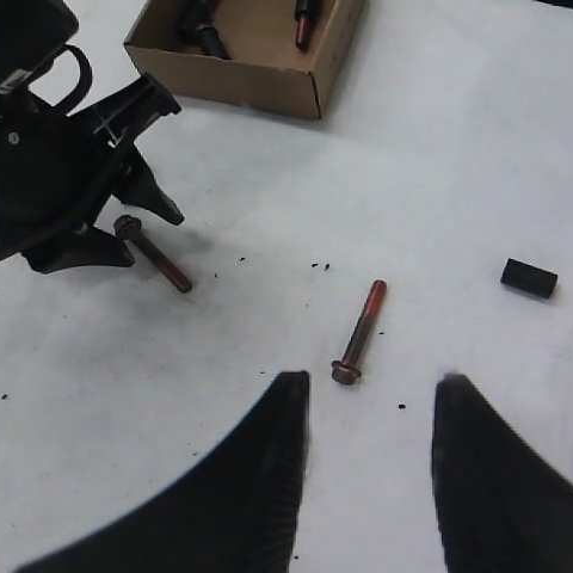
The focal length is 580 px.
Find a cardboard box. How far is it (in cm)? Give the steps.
Position in the image: (223, 74)
Endpoints: (131, 59), (343, 59)
Span in the image = 343 − 131 = 212 px
True span ≈ 16.2 cm
Depth = focal length × true span / span in the image = 580 × 16.2 / 212 = 44.3 cm
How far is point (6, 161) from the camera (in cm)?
27.8
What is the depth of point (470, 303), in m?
0.398
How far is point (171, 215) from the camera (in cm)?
37.9
